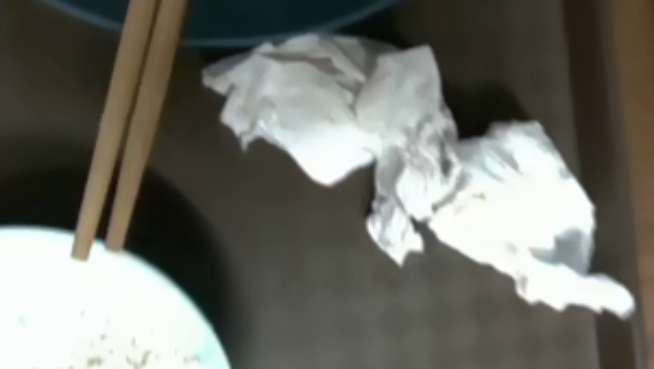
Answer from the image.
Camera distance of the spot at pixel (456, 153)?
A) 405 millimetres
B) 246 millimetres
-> B
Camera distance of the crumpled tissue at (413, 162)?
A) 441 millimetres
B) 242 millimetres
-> B
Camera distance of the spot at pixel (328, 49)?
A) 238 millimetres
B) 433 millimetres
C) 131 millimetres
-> A
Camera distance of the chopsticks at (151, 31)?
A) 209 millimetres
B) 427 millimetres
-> A
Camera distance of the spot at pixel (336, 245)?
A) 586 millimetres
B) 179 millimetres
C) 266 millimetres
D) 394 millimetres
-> C
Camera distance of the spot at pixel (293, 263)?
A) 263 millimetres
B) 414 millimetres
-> A
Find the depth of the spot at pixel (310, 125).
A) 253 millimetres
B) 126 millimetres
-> A
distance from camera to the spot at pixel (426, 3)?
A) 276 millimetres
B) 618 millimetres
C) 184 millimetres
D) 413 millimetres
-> A
